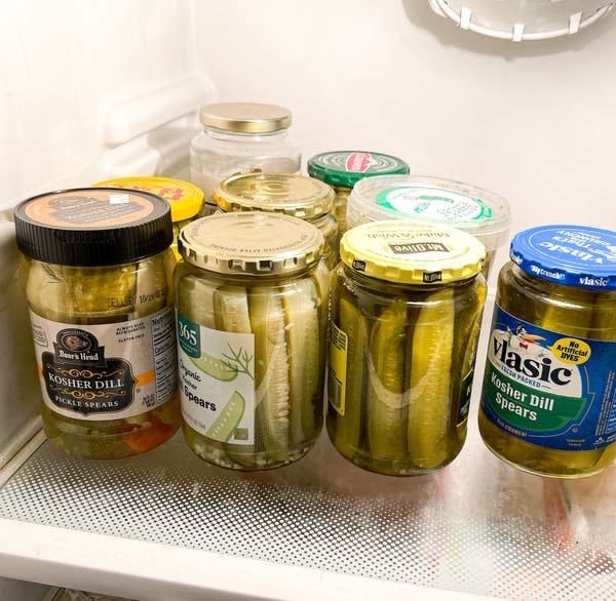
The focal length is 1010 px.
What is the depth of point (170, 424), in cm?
66.9
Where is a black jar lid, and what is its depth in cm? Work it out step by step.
Location: (92, 227)
Edges: (16, 229), (170, 225)
Span in the image = √((170 − 16)² + (229 − 225)²) = 154 px
True span ≈ 9.1 cm
Depth = focal length × true span / span in the image = 1010 × 9.1 / 154 = 59.7 cm
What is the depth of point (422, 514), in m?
0.62
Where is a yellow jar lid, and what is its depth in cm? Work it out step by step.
Location: (412, 252)
Edges: (340, 247), (485, 257)
Span in the image = √((485 − 340)² + (257 − 247)²) = 145 px
True span ≈ 8.4 cm
Depth = focal length × true span / span in the image = 1010 × 8.4 / 145 = 58.5 cm
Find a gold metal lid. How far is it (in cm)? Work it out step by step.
Location: (251, 243)
Edges: (178, 242), (323, 245)
Span in the image = √((323 − 178)² + (245 − 242)²) = 145 px
True span ≈ 8.5 cm
Depth = focal length × true span / span in the image = 1010 × 8.5 / 145 = 59.2 cm
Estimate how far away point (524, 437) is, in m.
0.62
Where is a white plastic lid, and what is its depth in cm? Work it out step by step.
Location: (430, 204)
Edges: (350, 194), (508, 216)
Span in the image = √((508 − 350)² + (216 − 194)²) = 160 px
True span ≈ 11.1 cm
Depth = focal length × true span / span in the image = 1010 × 11.1 / 160 = 70.1 cm
